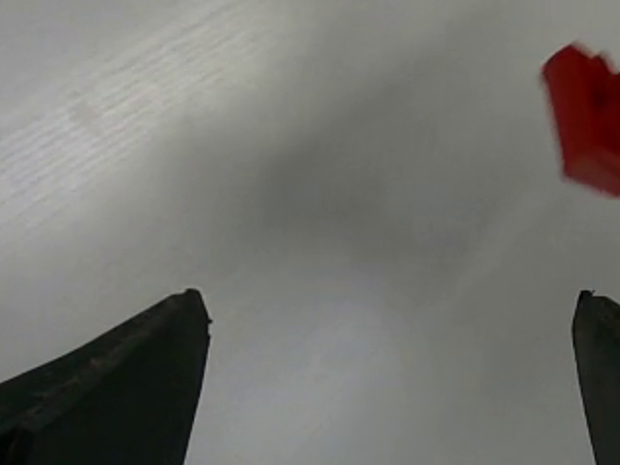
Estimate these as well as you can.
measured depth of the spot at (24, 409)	3.8 in
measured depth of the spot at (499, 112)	16.4 in
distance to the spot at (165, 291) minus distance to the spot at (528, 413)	-3.5 in
